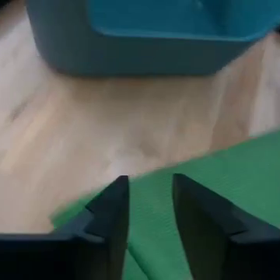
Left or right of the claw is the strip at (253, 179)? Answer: right
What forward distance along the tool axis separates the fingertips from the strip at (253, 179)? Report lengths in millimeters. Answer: 147
